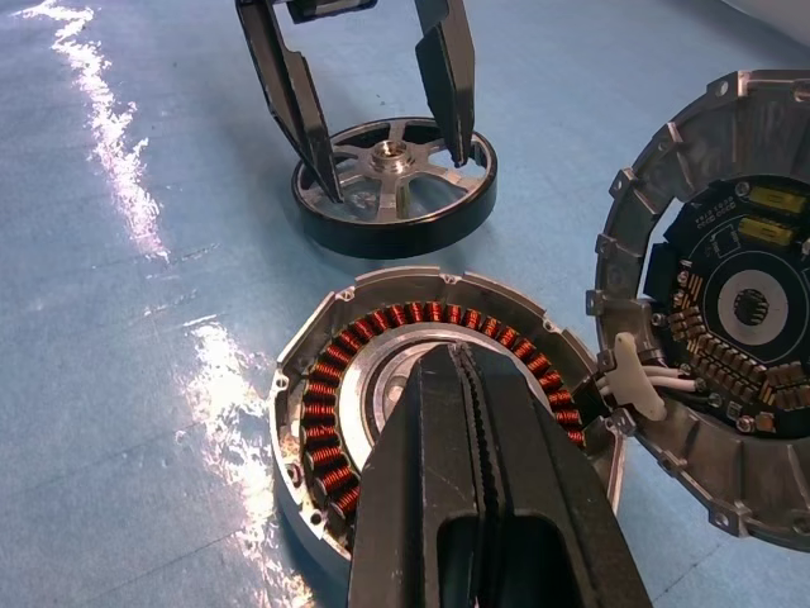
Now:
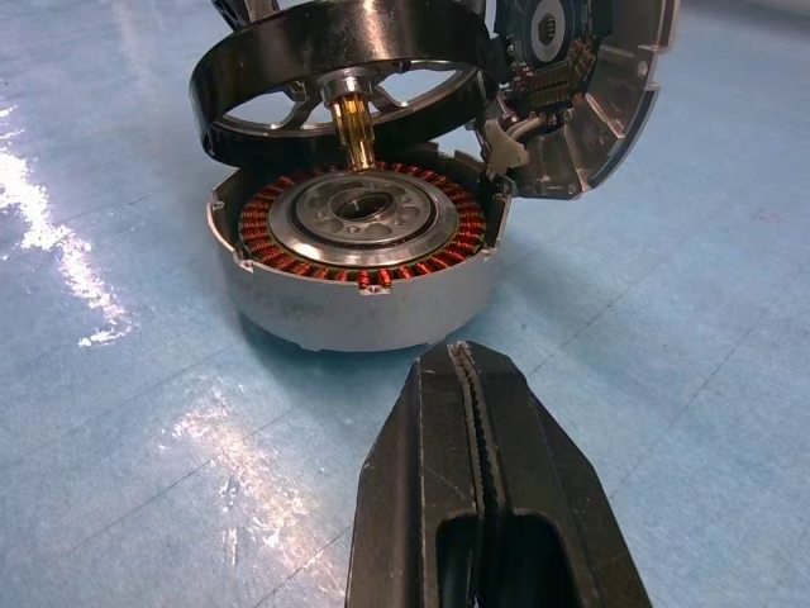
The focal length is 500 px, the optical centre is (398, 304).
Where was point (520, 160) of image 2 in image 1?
[654, 414]
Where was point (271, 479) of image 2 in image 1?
out of view
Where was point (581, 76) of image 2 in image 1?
[783, 404]
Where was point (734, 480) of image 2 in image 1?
out of view
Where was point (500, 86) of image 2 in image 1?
[652, 307]
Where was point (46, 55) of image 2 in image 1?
out of view
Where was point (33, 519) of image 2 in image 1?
out of view
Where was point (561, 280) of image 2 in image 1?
[647, 498]
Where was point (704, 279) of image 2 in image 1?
hidden
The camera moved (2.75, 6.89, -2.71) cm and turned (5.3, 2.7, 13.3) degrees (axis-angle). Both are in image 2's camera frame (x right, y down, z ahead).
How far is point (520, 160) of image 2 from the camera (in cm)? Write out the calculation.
Match in image 1: (654, 414)
Lens distortion: small
Corrected for the turn = (654, 414) rotated by (-5.3, -2.7, -13.3) degrees = (653, 400)
Disparity in y = 400 - 160 = 240 px
Pixels from centre = 400 - 304 = 96 px
Depth = (focal length × move down - pixels from centre × move ahead) / disparity = (500 × 6.89 - 96 × (-2.71)) / 240 = (3445 - (-260.16)) / 240 = 3705.16 / 240 = 15.4 cm
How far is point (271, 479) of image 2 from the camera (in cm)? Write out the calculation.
Match in image 1: out of view, so can't triangulate
Estimated depth ≈ 12.9 cm
